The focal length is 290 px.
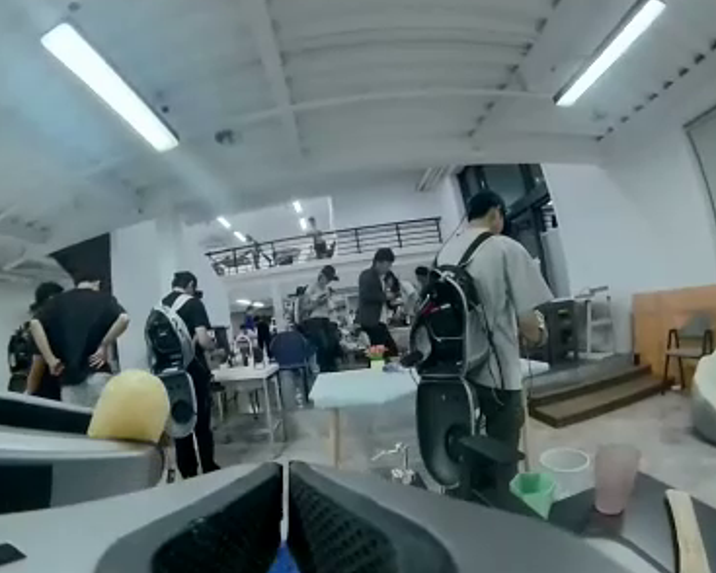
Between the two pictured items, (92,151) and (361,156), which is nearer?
(92,151)

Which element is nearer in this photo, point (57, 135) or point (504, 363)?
point (504, 363)

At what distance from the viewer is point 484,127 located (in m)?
3.08

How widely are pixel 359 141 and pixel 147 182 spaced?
94.84 inches

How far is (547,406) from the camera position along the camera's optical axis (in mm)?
2870

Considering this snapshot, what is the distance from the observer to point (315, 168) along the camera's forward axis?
122.97 inches

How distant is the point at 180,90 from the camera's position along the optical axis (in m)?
1.76

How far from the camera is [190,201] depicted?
2.98 metres

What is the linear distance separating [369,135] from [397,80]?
30.78 inches

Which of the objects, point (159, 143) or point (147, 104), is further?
point (159, 143)

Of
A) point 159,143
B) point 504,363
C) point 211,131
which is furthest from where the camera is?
point 211,131

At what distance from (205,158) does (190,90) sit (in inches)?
37.85

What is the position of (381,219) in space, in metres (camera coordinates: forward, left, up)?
(5.692, -0.460, 1.272)

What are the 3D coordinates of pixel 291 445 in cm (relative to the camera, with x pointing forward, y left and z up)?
(278.7, 64.3, -167.9)

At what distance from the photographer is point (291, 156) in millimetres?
3041

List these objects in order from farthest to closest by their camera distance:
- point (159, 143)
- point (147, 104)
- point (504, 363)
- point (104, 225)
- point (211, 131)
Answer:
point (104, 225) → point (211, 131) → point (159, 143) → point (147, 104) → point (504, 363)

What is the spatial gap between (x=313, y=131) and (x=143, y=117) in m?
1.63

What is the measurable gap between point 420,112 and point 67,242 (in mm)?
4564

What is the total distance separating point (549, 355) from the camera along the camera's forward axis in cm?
392.0

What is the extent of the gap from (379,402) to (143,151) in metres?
2.89

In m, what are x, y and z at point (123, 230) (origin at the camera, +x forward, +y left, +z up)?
(3.054, 2.977, 0.817)

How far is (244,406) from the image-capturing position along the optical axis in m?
3.05

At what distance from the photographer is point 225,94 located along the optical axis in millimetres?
1972
